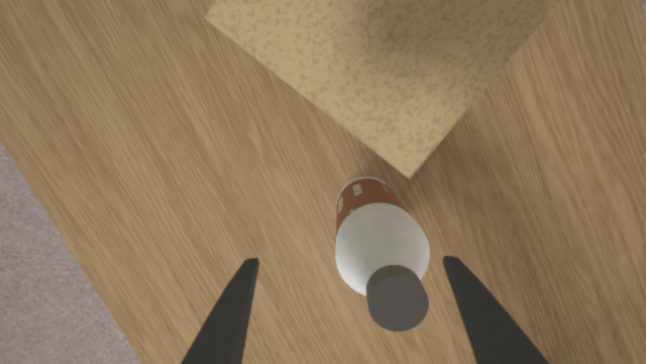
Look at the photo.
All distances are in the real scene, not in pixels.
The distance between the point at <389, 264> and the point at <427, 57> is 11.8 cm.
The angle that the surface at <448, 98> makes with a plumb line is 90°.
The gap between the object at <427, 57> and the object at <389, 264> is 4.1 cm.
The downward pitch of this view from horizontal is 79°.
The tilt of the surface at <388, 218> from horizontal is 65°.
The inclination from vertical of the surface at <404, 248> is 25°.
